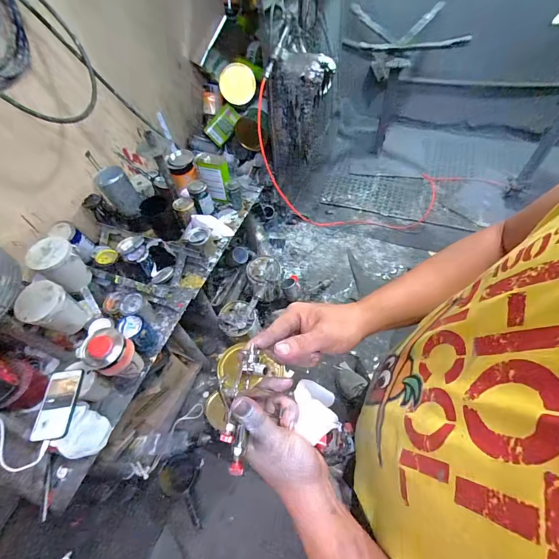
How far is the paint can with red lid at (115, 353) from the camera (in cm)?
80.0
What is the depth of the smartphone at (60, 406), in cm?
72.3
